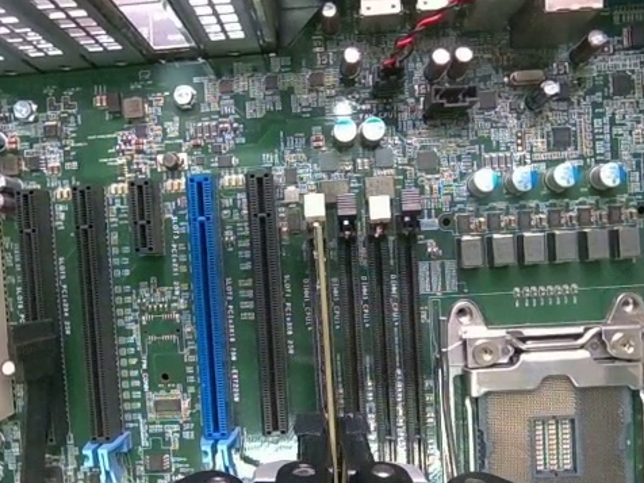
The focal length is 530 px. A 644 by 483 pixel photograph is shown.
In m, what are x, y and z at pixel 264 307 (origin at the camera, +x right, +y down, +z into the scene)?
(-0.020, 0.023, 0.182)

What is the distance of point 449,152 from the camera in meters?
0.19

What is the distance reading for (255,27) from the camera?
16.9cm

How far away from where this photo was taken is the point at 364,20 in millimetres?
178

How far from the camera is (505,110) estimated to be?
18.8 cm

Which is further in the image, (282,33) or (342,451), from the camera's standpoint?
(282,33)

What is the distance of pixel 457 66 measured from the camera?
0.589ft

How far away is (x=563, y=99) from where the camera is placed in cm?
18.8

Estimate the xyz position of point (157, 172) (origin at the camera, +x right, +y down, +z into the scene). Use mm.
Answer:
(-59, -25, 189)

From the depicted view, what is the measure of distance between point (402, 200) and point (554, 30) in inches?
2.86

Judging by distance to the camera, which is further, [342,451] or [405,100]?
[405,100]

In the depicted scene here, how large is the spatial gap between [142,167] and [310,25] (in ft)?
0.25

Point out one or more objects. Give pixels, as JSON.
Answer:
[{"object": "ram", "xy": [325, 313]}]

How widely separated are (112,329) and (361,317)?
90 mm

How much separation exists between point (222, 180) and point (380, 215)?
5.9cm

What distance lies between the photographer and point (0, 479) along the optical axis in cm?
18.9

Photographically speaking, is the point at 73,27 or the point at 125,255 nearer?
the point at 73,27

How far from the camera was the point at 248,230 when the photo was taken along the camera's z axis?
18.8 centimetres
